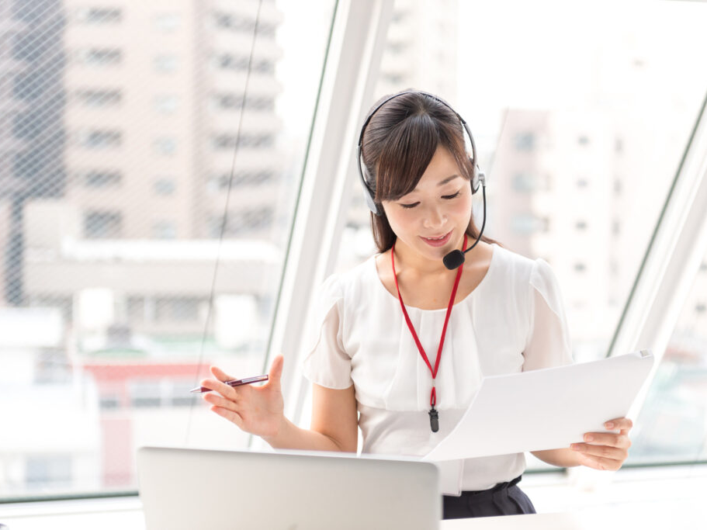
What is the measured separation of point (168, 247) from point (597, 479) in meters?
1.88

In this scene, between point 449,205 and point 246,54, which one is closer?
point 449,205

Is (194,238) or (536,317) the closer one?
(536,317)

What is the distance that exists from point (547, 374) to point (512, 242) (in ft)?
4.91

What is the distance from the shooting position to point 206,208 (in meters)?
2.17

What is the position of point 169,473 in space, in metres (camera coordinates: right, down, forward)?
(-0.23, 0.27, 0.86)

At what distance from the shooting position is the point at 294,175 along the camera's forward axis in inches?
88.0

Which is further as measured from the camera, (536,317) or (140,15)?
(140,15)

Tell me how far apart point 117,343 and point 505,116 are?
1516 millimetres

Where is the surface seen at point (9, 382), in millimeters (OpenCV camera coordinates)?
(-1098, 377, 2173)

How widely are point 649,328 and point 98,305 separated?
6.55 feet

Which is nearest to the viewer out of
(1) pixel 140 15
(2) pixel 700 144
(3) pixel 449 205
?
(3) pixel 449 205

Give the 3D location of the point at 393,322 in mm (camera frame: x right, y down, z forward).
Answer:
(86, 124, 1451)

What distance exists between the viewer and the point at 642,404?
2.67m

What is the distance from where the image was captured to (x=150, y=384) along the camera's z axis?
7.47 ft

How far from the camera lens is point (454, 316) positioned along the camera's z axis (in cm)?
143

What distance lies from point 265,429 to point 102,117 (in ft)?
4.04

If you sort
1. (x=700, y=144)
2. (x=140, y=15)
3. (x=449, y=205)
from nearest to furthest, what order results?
(x=449, y=205)
(x=140, y=15)
(x=700, y=144)

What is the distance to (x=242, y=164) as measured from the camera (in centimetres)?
217

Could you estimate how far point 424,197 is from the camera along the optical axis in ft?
4.38

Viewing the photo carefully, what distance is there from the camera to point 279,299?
2342mm

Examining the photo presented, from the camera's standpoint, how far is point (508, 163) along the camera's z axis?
7.89 ft

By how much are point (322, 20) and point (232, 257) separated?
2.65 ft
